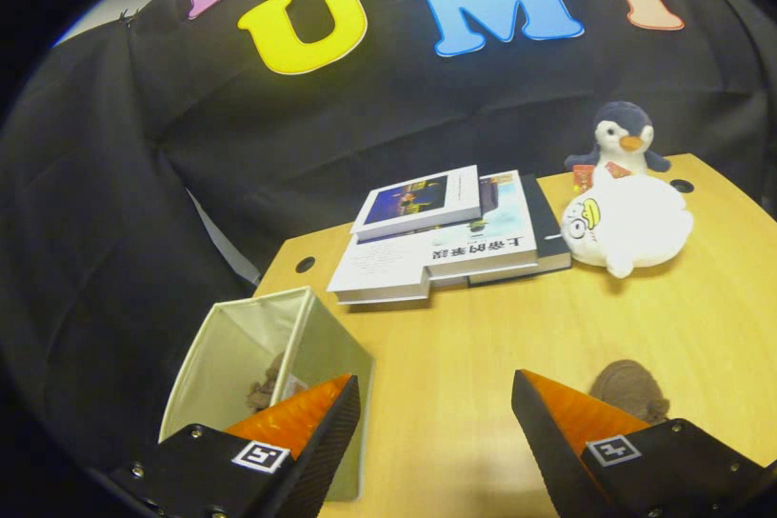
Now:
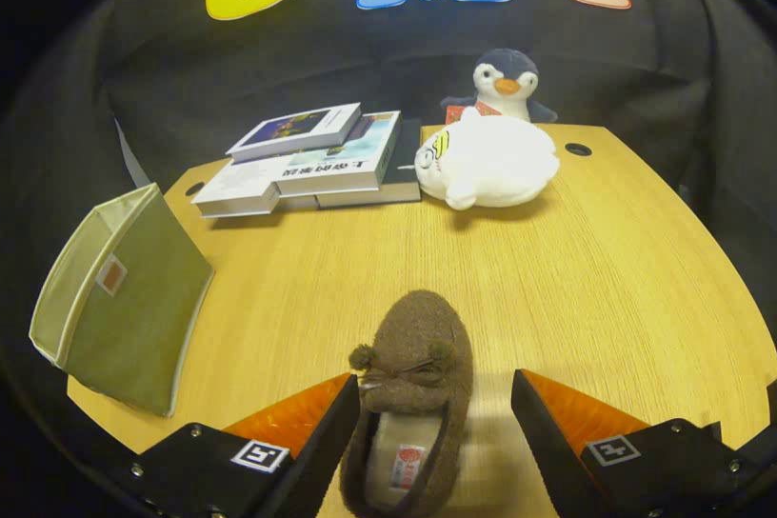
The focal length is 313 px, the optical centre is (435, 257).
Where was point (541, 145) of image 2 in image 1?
[673, 201]
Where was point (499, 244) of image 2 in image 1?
[654, 301]
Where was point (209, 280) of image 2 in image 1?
[373, 368]
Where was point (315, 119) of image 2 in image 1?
[438, 188]
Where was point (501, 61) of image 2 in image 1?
[622, 117]
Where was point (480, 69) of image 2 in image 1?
[602, 126]
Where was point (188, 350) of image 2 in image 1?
[363, 441]
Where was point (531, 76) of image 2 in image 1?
[649, 129]
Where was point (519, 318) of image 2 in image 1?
[685, 370]
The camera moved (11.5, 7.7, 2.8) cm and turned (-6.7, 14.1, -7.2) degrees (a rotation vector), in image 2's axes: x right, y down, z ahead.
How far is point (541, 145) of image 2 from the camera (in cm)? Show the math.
Same point in image 1: (673, 201)
Lens distortion: too large to triangulate
Depth ≈ 36.2 cm
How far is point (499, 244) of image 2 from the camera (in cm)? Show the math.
Same point in image 1: (654, 301)
Lens distortion: too large to triangulate
Depth ≈ 37.5 cm
